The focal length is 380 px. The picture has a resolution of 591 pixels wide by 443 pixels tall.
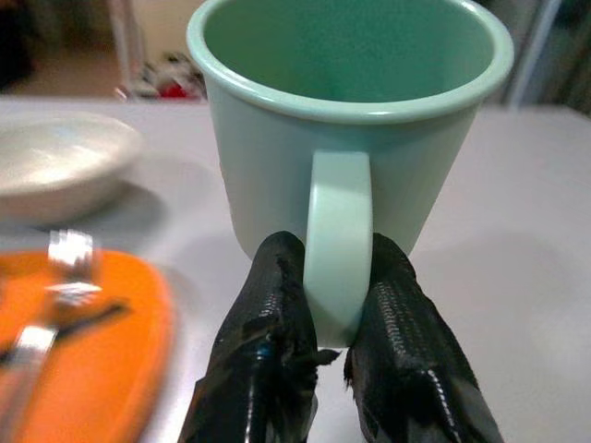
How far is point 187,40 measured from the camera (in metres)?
0.098

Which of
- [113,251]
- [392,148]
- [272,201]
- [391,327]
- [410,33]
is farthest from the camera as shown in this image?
[113,251]

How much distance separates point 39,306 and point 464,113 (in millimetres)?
275

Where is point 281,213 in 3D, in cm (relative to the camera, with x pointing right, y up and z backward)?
(-0.4, 0.1, -11.1)

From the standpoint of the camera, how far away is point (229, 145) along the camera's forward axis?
0.353ft

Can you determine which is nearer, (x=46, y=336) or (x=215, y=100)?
(x=215, y=100)

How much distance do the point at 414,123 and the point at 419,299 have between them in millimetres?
37

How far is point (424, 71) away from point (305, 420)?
0.120 metres

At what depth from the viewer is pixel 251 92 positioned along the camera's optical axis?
0.270 feet

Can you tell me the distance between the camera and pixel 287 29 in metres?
0.136

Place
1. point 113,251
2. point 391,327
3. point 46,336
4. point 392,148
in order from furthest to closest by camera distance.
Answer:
point 113,251 → point 46,336 → point 392,148 → point 391,327

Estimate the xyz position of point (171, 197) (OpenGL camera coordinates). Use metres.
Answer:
(-0.125, 0.020, -0.377)

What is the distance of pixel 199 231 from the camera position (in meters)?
0.334

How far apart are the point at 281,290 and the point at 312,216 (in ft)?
0.051

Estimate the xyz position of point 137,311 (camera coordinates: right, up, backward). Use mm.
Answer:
(-103, -61, -242)

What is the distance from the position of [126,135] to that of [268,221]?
0.976ft

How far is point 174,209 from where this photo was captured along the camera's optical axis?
361 millimetres

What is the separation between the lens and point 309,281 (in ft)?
0.226

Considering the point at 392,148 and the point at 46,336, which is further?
the point at 46,336

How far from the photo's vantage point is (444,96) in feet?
0.264

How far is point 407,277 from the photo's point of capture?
0.236 feet

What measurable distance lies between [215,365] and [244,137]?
2.28 inches

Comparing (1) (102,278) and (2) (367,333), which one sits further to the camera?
(1) (102,278)
